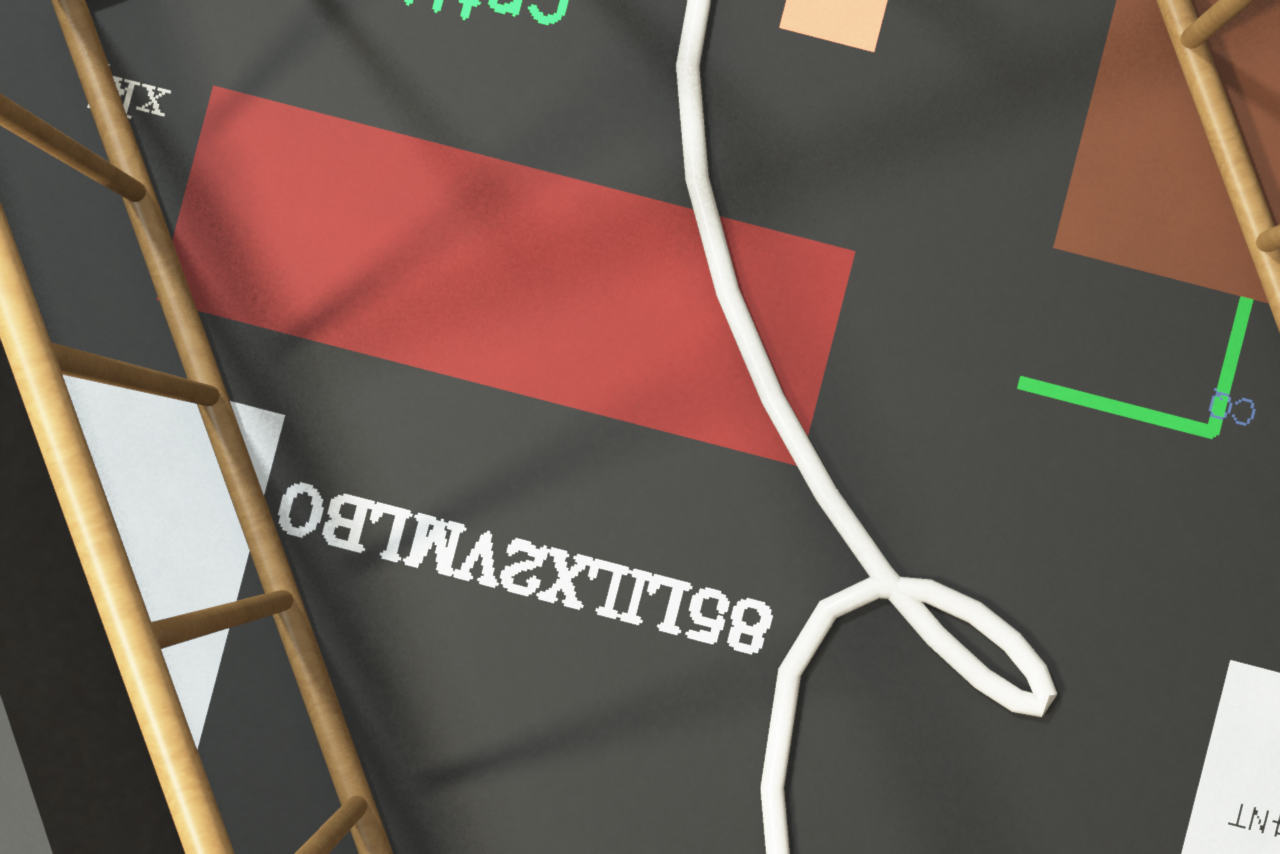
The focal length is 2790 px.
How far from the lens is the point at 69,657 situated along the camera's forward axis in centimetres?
58.3

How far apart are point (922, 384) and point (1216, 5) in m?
0.108

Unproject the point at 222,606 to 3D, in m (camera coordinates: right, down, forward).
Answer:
(-0.080, 0.034, 0.534)

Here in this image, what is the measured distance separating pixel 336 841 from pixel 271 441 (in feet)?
0.365

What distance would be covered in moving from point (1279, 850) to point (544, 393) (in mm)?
197

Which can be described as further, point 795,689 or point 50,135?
point 795,689

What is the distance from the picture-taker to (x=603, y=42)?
2.101 feet

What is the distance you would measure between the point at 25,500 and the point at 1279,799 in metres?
0.288

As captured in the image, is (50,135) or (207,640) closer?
(50,135)

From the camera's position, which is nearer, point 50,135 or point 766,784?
point 50,135

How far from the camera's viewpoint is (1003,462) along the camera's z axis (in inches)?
25.10

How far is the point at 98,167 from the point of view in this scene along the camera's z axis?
1.894ft

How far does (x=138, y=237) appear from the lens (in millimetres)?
632

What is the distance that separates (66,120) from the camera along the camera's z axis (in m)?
0.640

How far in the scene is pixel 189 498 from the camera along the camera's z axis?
0.638 metres

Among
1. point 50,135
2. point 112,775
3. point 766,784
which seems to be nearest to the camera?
point 50,135

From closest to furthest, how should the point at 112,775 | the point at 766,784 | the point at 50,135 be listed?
the point at 50,135 → the point at 112,775 → the point at 766,784

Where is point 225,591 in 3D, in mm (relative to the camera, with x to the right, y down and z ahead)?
(-95, 38, 637)

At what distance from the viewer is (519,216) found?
2.097 ft

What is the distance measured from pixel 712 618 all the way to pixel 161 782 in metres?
0.215

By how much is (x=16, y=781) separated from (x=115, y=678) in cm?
10.7

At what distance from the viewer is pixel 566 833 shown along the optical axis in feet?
2.085

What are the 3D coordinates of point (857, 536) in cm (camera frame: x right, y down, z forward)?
(4.9, 2.5, 63.2)
